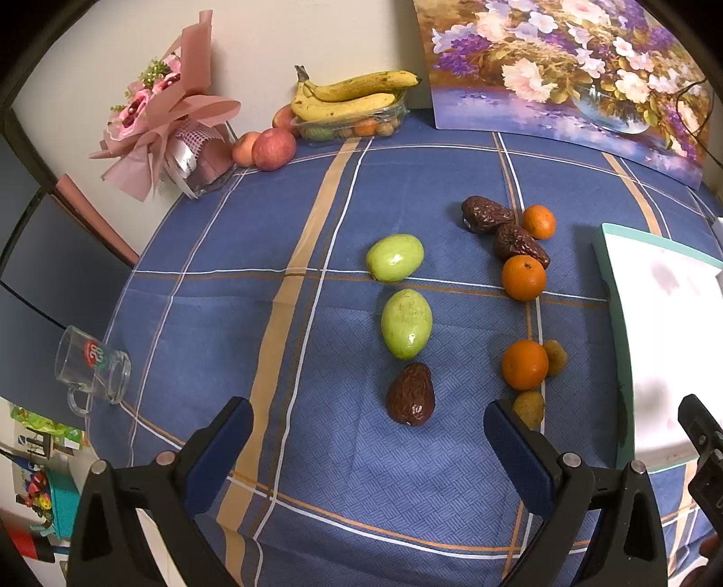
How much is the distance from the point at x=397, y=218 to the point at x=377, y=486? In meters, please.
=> Around 0.246 meters
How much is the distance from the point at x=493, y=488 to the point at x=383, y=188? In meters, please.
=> Around 0.315 meters
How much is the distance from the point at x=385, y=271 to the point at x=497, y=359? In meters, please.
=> Around 0.112 meters
